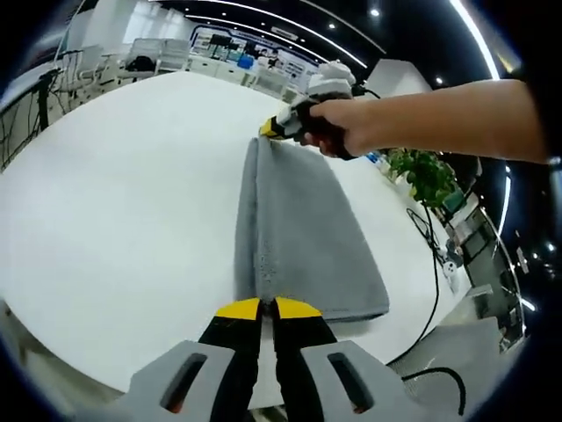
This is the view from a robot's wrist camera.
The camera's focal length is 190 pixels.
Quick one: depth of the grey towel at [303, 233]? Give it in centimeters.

approximately 19.6 centimeters

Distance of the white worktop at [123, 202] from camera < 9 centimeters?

nope

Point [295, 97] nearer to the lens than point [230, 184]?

nope

